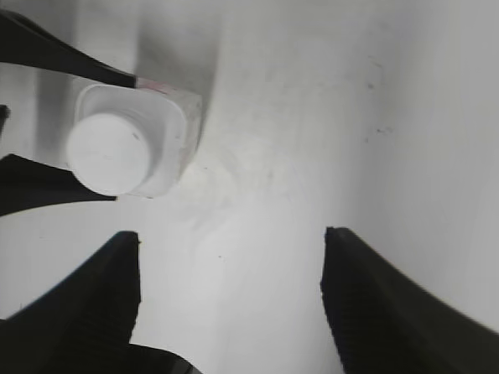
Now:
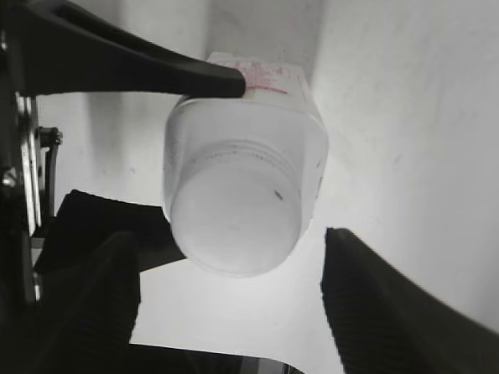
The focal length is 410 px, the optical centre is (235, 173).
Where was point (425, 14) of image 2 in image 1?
[285, 71]
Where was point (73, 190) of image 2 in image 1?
[10, 154]
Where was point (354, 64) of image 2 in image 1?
[238, 99]
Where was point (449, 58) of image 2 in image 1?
[301, 103]
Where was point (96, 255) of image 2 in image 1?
on the gripper
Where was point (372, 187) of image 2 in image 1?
[250, 195]
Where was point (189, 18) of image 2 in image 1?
[123, 52]
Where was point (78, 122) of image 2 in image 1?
[28, 119]
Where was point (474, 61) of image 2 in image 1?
[318, 107]
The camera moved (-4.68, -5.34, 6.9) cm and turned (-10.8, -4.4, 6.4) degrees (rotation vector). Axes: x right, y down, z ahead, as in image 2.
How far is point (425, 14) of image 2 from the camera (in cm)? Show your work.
Same point in image 1: (285, 71)
Lens distortion: small
With the camera's turn undone = (285, 71) rotated by (10.8, 4.4, -6.4) degrees = (305, -25)
Shift in x = 305 − 425 = -120 px
Pixels from centre = 305 − 235 = 70 px
Depth = (focal length × move right − pixels from centre × move ahead) ÷ shift = (410 × (-4.68) − 70 × 6.9) ÷ (-120) = (-1918.8 − 483) ÷ (-120) = -2401.8 ÷ (-120) = 20.0 cm
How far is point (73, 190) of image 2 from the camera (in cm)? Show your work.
Same point in image 1: (10, 154)
Lens distortion: small
With the camera's turn undone = (10, 154) rotated by (10.8, 4.4, -6.4) degrees = (40, 101)
Shift in y = 101 − 190 = -89 px
Pixels from centre = 101 − 173 = -72 px
Depth = (focal length × move down − pixels from centre × move ahead) ÷ shift = (410 × (-5.34) − (-72) × 6.9) ÷ (-89) = (-2189.4 − (-496.8)) ÷ (-89) = -1692.6 ÷ (-89) = 19.0 cm
